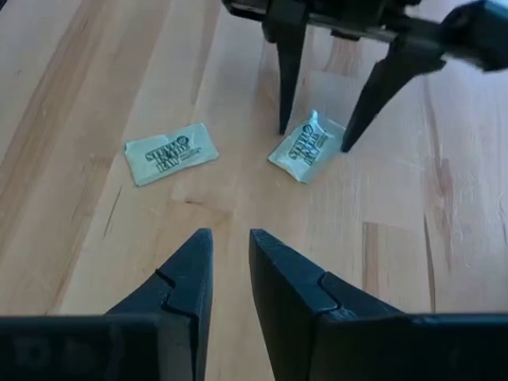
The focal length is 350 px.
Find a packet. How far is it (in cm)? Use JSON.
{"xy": [161, 153], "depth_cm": 24.5}
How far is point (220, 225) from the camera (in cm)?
22.6
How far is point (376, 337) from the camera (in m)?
0.045
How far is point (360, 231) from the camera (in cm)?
23.0
